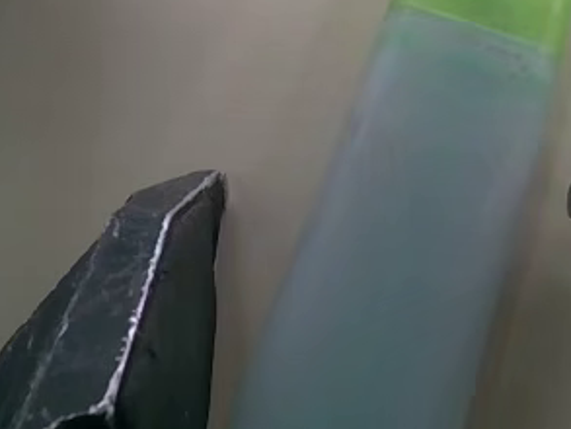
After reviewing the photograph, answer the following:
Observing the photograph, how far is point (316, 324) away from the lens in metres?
0.092

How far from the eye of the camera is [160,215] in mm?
85

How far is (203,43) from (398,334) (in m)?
0.052

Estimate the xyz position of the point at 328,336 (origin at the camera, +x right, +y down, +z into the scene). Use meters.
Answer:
(0.005, 0.014, 0.091)

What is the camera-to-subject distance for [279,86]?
110 mm

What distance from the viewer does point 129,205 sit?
90 millimetres

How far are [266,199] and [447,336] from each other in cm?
3.0

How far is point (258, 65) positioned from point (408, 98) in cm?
2.6

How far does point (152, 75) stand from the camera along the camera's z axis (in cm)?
11.1

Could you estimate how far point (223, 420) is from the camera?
9.4 cm

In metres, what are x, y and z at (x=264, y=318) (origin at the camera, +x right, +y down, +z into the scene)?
(-0.002, 0.013, 0.098)

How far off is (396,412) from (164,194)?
37mm

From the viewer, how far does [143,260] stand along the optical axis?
76mm

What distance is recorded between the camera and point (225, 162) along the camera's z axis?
106 mm

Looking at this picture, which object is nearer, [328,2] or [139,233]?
[139,233]

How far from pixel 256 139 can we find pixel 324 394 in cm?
3.6

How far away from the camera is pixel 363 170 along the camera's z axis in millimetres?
95

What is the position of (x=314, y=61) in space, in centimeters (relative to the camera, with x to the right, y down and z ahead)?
(0.4, -2.2, 11.1)

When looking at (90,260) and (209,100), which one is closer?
(90,260)

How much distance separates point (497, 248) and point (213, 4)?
2.23 inches
